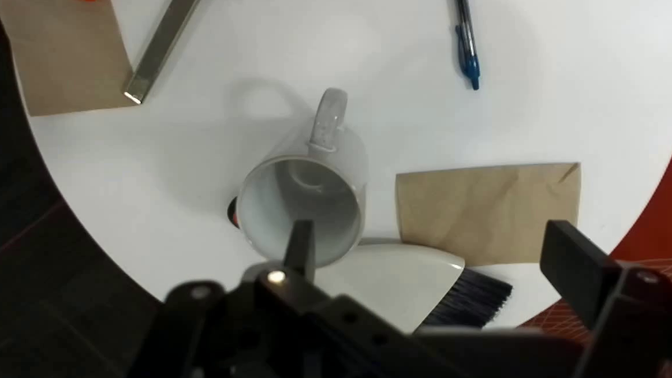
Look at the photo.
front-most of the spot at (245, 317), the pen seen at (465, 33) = The spot at (245, 317).
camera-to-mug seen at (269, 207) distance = 339 mm.
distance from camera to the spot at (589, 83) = 352 mm.
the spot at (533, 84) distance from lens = 357 mm.
